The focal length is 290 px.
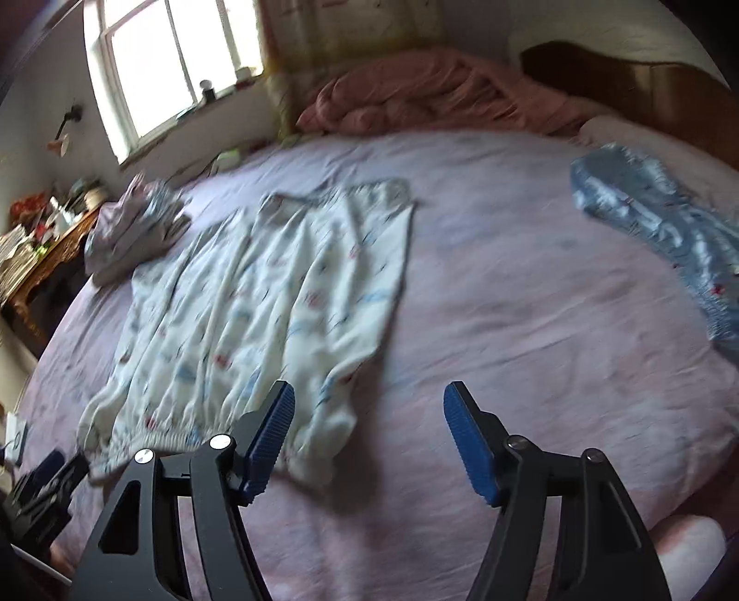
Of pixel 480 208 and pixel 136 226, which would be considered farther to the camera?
pixel 136 226

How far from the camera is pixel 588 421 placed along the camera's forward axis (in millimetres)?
121

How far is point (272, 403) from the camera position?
0.093 metres

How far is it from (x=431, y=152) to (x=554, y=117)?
0.425m

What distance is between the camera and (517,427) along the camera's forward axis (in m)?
0.133

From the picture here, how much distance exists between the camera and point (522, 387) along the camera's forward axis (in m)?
0.149

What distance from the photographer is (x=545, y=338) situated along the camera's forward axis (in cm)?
16.8

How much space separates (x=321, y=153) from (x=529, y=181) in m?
0.571

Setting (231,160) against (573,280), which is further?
(231,160)

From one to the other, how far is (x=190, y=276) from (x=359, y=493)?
33.5 centimetres

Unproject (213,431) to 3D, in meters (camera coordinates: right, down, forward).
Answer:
(-0.108, 0.082, 0.163)

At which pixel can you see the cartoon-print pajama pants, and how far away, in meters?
[259,319], 0.242 meters

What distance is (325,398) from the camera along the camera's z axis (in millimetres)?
161

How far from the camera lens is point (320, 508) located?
0.402 ft

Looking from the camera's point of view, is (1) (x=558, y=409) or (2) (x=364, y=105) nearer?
(1) (x=558, y=409)

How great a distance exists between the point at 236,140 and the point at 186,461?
1.429m

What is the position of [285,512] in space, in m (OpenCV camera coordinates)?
(-0.045, 0.106, 0.120)

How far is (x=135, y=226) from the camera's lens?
1.404 ft
